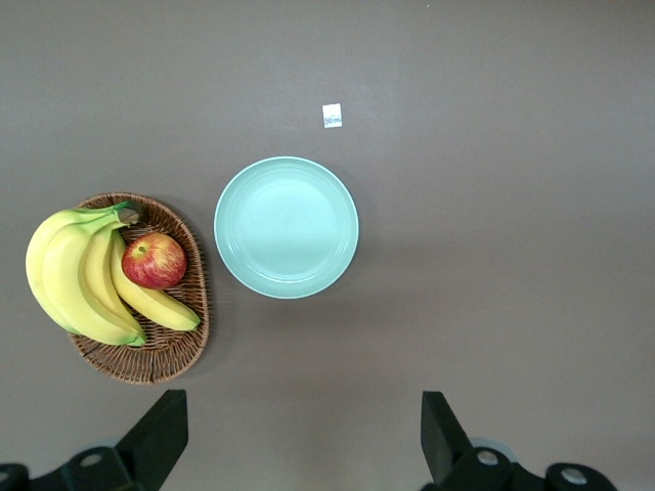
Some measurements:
In the image seen by the wrist camera, must the arm shift upward or downward to aim at the small white tag at [332, 116]?
A: up B: down
A

how far left or right do the fingers have to go to be in line with the small white tag at [332, 116]
(Unit: m)
right 0.011 metres

Along the approach axis only, how far from the fingertips to the small white tag at [332, 116]?
A: 0.395 metres B: 0.205 metres
A

